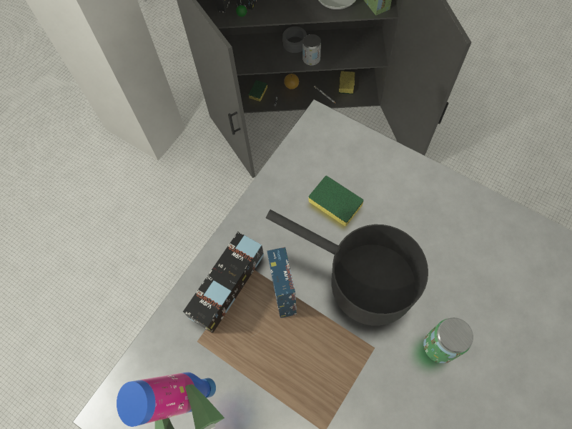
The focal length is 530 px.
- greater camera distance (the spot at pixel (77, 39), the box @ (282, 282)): the spot at pixel (77, 39)
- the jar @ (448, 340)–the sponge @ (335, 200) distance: 0.42 meters
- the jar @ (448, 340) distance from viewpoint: 1.03 meters
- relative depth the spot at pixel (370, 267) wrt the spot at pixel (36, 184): -1.11 meters
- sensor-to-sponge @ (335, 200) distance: 1.27 meters
